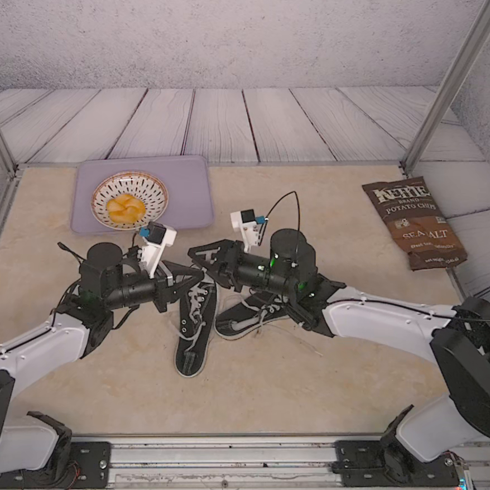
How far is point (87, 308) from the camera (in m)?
0.682
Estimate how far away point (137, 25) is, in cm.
95.1
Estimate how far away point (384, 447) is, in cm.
68.3
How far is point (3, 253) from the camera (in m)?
1.057
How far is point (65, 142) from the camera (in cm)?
120.6
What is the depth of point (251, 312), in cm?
91.0
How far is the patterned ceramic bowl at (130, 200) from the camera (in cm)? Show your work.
Opposite edges: (106, 223), (153, 176)
Real size ≈ 18.7 cm
Size in pixels = sqrt((153 - 106)^2 + (223 - 176)^2) = 66 px
Focal length ≈ 420 px
Distance from the camera = focal length * real size / size in pixels = 420 * 18.7 / 66 = 119.0 cm
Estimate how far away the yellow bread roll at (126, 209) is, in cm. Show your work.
Opposite edges: (105, 209), (146, 209)
Real size ≈ 10.5 cm
Size in pixels = 146 - 105 = 41 px
Distance from the camera = focal length * real size / size in pixels = 420 * 10.5 / 41 = 107.6 cm
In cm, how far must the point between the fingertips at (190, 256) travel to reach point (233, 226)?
9.9
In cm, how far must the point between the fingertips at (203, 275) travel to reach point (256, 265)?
10.8
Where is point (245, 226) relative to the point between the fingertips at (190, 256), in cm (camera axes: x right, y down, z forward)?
10.4, -5.6, -0.8
